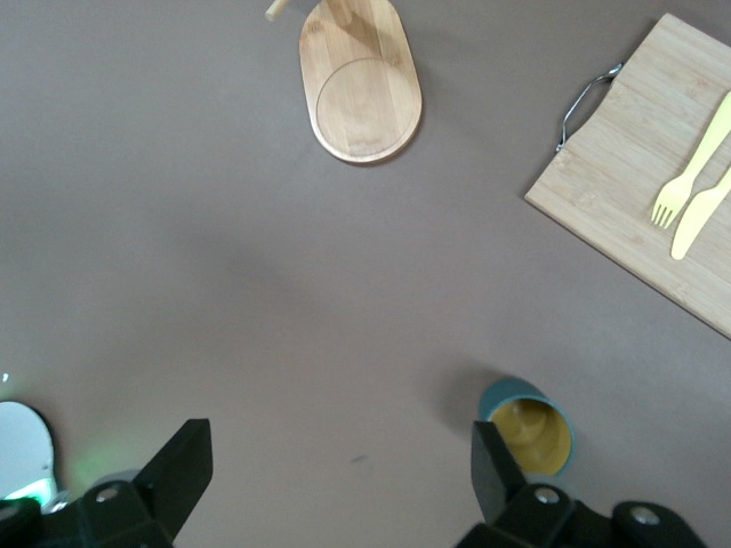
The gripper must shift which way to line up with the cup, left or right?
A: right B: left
A

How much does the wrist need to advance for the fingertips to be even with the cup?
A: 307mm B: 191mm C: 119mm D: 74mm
A

